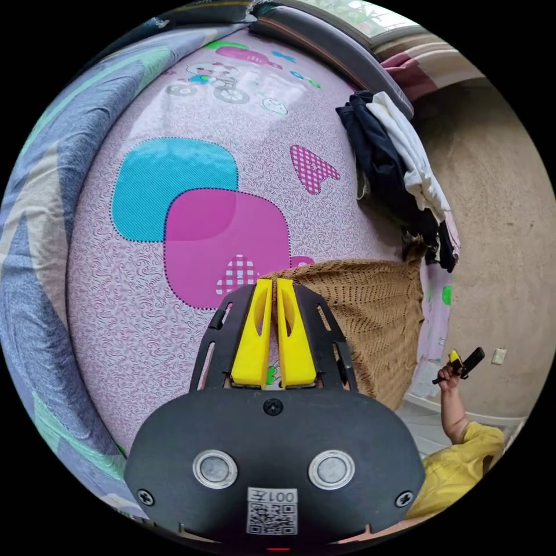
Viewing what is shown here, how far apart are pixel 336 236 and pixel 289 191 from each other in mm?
101

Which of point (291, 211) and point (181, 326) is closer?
point (181, 326)

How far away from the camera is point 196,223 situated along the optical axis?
5.85 inches

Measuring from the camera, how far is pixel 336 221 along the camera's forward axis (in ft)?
0.806

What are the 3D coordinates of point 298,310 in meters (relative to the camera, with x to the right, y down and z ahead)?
(0.011, 0.016, 0.095)

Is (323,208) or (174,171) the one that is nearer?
(174,171)

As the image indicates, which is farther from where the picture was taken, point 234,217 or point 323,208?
point 323,208

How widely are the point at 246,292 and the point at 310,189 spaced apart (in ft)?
0.644

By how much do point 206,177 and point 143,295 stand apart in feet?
0.462

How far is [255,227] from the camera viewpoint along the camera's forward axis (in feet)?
0.592

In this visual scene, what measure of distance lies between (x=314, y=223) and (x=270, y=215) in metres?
0.069

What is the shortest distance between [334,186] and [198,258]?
9.60 inches

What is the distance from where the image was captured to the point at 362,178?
0.859ft

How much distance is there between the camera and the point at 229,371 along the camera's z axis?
0.205 ft

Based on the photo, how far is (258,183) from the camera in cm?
17.9

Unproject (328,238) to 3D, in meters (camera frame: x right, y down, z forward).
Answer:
(0.073, -0.067, 0.237)

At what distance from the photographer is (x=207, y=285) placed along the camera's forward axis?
157 mm

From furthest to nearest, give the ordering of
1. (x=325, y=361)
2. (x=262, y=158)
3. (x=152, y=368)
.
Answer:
(x=262, y=158), (x=152, y=368), (x=325, y=361)

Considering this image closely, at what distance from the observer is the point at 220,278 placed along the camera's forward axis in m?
0.164

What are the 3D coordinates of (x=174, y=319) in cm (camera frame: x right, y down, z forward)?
(-10.6, 3.7, 14.1)

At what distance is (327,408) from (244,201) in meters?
0.195

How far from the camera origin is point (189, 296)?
0.148 m

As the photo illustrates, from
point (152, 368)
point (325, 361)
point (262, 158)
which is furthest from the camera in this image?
point (262, 158)
